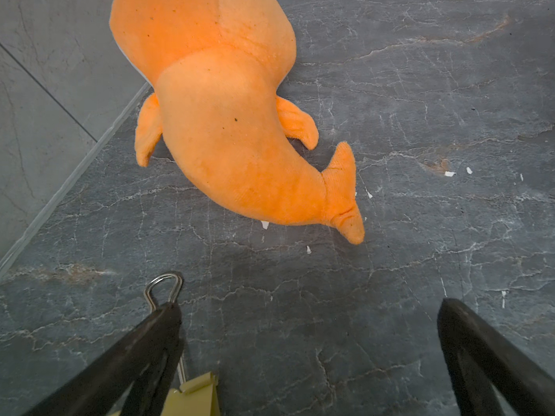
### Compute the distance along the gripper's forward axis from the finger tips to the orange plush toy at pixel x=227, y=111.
Measured along the approach axis, the fingertips are short of the orange plush toy at pixel x=227, y=111 by 83 millimetres.

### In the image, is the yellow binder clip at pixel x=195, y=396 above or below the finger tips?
In the image, the yellow binder clip at pixel x=195, y=396 is below the finger tips.

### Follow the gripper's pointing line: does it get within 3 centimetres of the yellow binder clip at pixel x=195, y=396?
no

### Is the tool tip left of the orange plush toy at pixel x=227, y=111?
no

